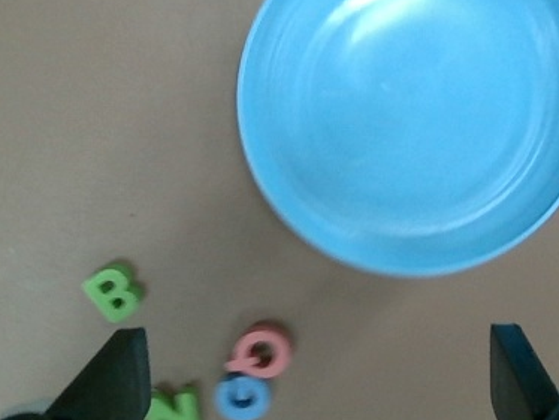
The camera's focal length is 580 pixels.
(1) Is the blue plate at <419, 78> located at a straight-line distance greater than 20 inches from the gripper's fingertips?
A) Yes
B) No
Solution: B)
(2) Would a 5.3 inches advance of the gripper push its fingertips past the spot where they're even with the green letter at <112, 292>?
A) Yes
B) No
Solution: B)
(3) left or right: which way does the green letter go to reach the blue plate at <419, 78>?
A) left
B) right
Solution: B)
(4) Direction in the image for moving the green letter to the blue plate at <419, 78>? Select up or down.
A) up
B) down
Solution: A)
